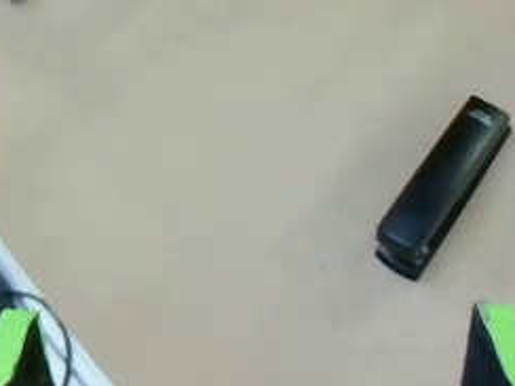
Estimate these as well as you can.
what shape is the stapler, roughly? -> long and narrow
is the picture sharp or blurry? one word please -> blurry
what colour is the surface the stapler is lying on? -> the surface is a beige or tan colour.
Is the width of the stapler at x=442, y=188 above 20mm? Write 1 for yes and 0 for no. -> 1
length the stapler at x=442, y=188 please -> about 117mm
